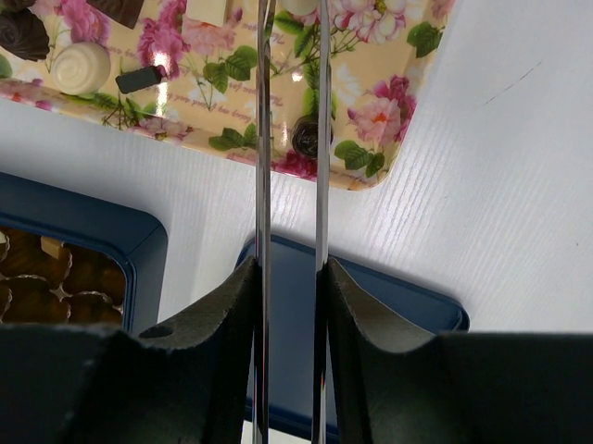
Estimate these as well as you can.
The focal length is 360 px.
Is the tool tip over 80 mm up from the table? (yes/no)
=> Yes.
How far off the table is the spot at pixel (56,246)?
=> Relative to the table, the height of the spot at pixel (56,246) is 25 mm.
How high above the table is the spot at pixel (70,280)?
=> Relative to the table, the height of the spot at pixel (70,280) is 43 mm.
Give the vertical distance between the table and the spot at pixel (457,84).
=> The spot at pixel (457,84) is 0 mm above the table.
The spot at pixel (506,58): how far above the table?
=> The spot at pixel (506,58) is 0 mm above the table.
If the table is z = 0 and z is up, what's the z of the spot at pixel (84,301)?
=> Measured up from the table, the spot at pixel (84,301) is at 24 mm.
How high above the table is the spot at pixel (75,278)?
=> Relative to the table, the height of the spot at pixel (75,278) is 40 mm.
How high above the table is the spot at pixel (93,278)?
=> The spot at pixel (93,278) is 31 mm above the table.
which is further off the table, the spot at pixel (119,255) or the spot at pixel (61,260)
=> Of the spot at pixel (119,255) and the spot at pixel (61,260), the spot at pixel (119,255) is higher.
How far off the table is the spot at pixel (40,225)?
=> Relative to the table, the height of the spot at pixel (40,225) is 53 mm.
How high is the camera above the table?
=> The camera is 240 mm above the table.
